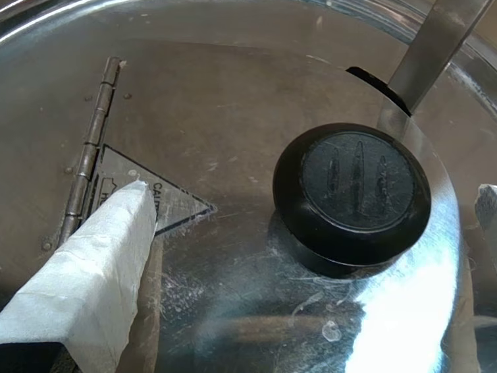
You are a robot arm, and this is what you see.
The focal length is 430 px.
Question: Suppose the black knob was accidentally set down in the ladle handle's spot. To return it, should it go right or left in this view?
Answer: left

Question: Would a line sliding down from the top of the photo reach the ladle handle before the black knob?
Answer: yes

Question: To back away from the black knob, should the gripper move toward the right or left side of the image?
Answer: left

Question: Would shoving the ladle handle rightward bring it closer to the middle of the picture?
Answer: no

